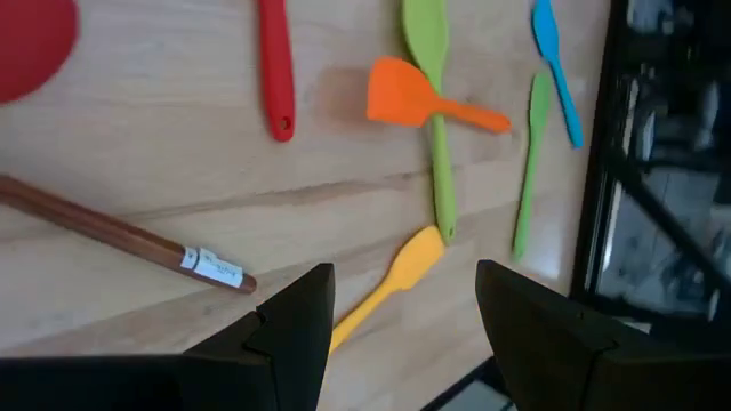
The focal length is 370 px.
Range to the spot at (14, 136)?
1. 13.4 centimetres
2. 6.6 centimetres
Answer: 1.
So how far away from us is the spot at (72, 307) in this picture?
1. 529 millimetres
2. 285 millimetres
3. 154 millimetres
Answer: 3.
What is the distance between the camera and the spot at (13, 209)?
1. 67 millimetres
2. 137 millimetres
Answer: 2.
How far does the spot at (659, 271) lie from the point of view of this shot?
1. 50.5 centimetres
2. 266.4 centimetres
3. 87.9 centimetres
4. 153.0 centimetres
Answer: 1.
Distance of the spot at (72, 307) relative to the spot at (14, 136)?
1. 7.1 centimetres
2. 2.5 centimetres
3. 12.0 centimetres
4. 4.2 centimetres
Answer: 1.
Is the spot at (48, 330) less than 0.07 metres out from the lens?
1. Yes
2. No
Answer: 2.
